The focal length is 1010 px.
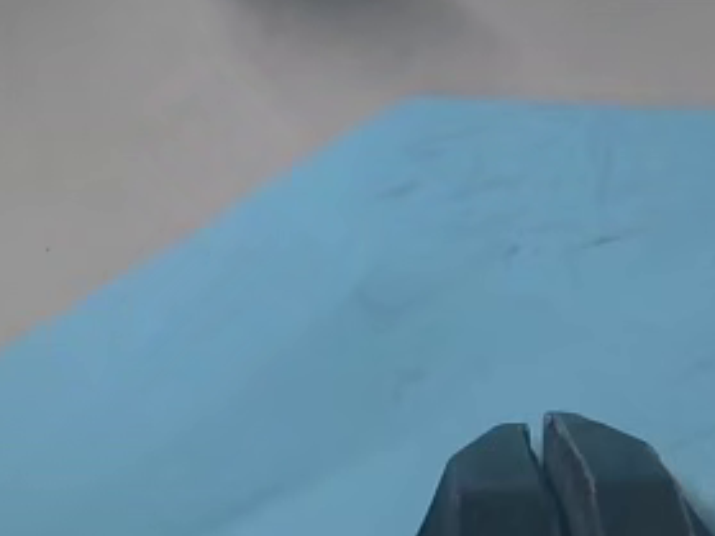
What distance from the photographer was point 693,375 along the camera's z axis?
0.321 feet

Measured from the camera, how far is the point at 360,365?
0.382ft

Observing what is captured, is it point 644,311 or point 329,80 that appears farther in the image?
point 329,80

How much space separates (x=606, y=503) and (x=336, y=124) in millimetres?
101

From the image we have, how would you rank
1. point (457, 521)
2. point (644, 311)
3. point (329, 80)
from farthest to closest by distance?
point (329, 80)
point (644, 311)
point (457, 521)

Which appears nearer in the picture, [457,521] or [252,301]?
[457,521]

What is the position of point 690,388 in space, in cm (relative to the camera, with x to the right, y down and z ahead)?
(3.3, 1.2, 9.7)

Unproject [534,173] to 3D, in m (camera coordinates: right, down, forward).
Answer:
(0.022, -0.012, 0.123)

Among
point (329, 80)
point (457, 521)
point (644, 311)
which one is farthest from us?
point (329, 80)

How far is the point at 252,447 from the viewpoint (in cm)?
11.6

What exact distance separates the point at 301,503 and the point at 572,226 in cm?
4.4

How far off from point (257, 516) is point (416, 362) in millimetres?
24

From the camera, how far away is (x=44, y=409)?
0.434 feet

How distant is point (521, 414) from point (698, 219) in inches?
1.13

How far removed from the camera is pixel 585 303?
0.108 m

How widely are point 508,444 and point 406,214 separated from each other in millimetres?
42

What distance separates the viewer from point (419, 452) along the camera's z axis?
0.349ft

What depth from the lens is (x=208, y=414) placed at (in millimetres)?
121

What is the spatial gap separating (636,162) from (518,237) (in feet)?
0.054

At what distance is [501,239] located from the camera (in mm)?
118

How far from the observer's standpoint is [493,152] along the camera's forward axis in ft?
0.422

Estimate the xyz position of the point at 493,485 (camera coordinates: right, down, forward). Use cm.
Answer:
(1.1, 1.8, 8.1)

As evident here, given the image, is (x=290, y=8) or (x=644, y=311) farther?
(x=290, y=8)
